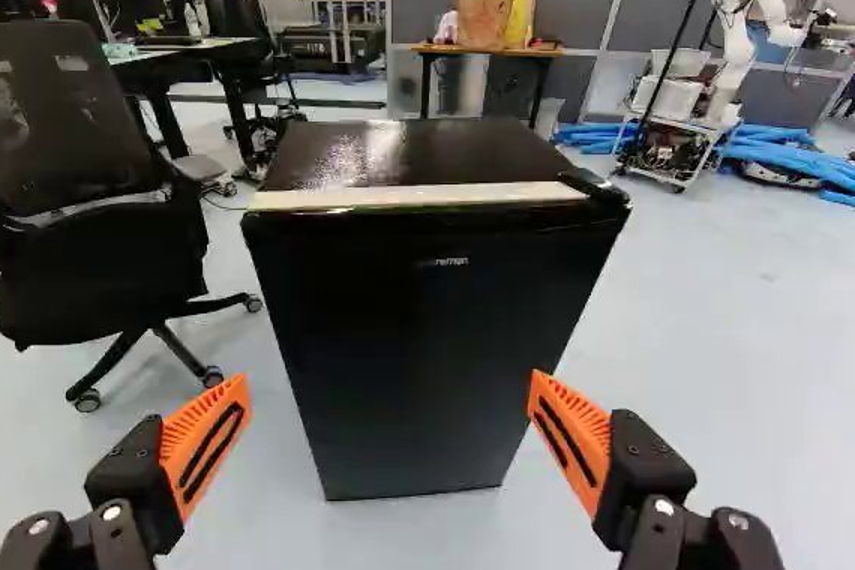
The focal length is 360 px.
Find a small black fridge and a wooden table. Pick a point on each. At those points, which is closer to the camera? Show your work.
Small black fridge: pixel (413, 336), depth ≈ 52.8 cm
Wooden table: pixel (483, 51), depth ≈ 236.2 cm
Compare the depths: 52.8 < 236.2
Closer to the camera: small black fridge
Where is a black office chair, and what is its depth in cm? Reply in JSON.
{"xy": [68, 200], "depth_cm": 91.1}
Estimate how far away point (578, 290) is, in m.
0.499
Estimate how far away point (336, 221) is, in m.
0.408
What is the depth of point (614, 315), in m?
1.409
